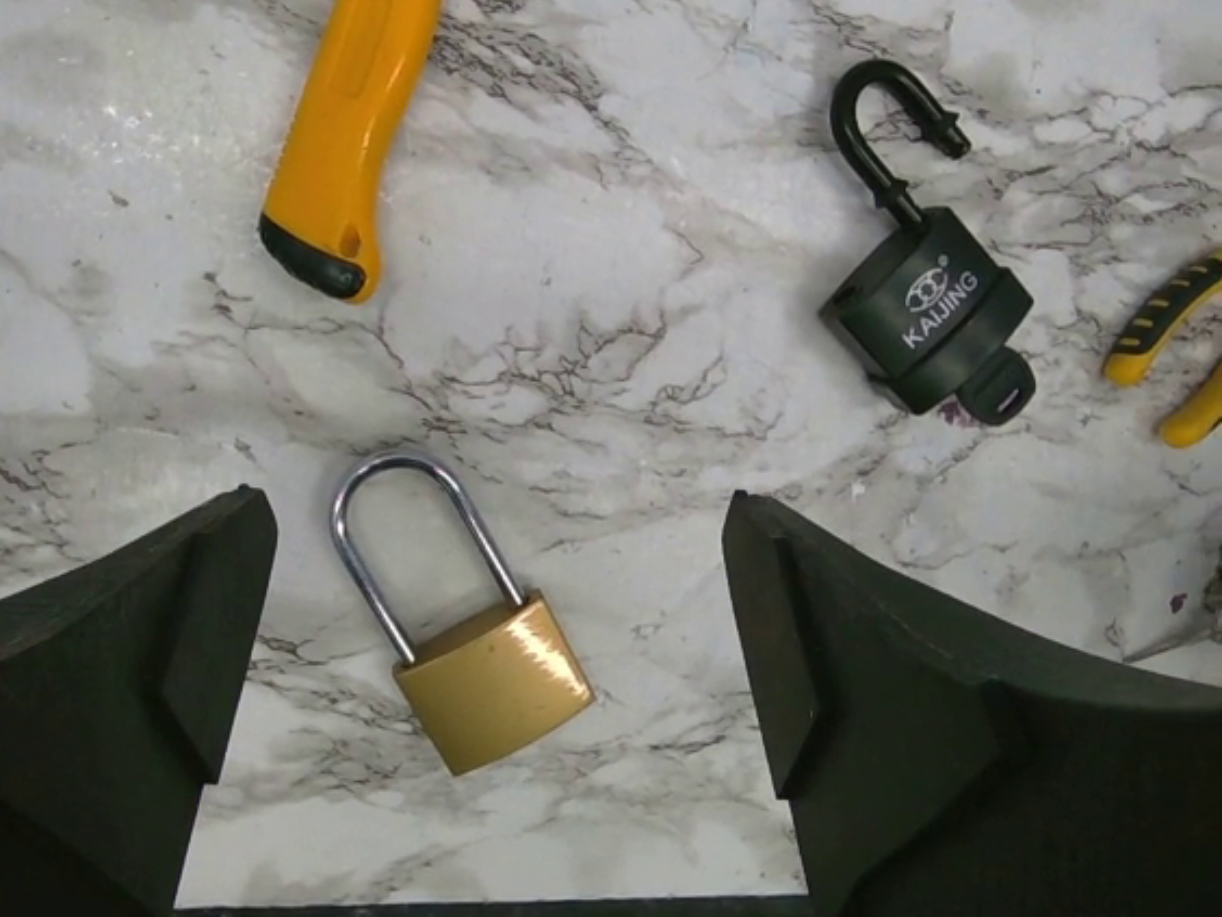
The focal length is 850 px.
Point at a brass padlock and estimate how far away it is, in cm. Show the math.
Pixel: (484, 670)
Opposite edges: (371, 458), (528, 745)
Size in the image = √((528 - 371)² + (745 - 458)²) = 327 px
Real size ≈ 11.3 cm
Distance = focal length × real size / size in the image = 850 × 11.3 / 327 = 29.4 cm
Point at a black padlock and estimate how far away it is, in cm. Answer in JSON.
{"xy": [919, 313], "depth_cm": 28.1}
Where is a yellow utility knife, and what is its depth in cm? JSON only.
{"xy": [365, 85], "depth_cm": 23.7}
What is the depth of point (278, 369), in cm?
26.7
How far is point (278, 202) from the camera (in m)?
0.242
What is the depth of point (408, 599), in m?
0.290
